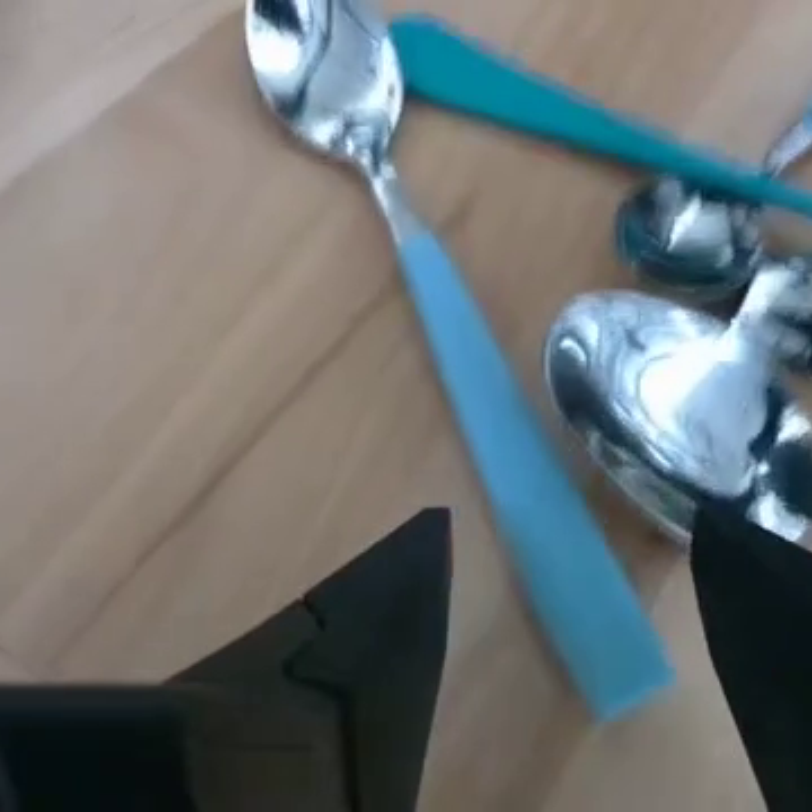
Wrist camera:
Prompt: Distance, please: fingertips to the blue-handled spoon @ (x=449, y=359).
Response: 41 mm

